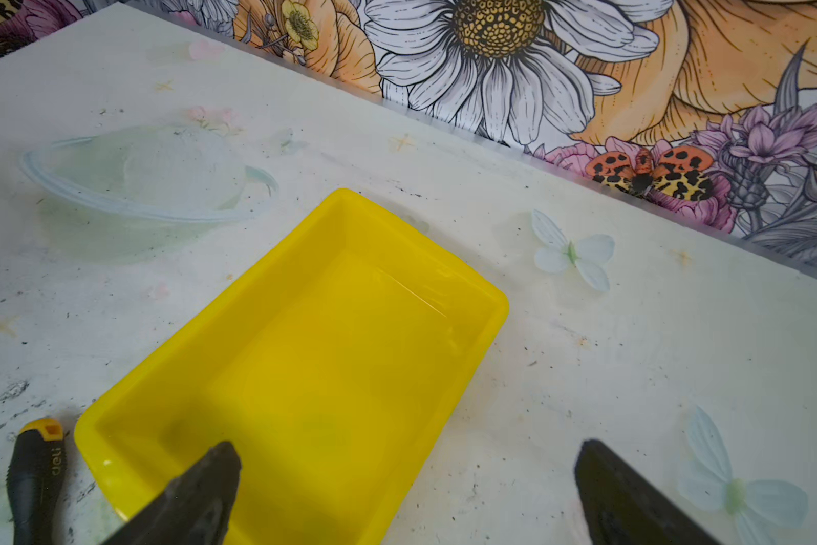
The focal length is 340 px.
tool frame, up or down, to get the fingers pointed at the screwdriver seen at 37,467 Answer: Down.
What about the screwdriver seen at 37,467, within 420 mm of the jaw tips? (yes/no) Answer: Yes.
